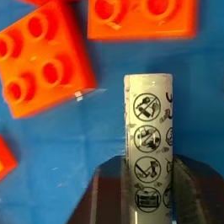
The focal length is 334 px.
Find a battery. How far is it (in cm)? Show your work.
Location: (149, 152)
Endpoints: (125, 157), (173, 157)
Size in pixels = 173 - 125 = 48 px
Real size ≈ 1.3 cm
Distance = focal length · real size / size in pixels = 334 · 1.3 / 48 = 9.0 cm
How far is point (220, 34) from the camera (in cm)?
9.7
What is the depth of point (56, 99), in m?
0.115
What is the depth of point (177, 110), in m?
0.106
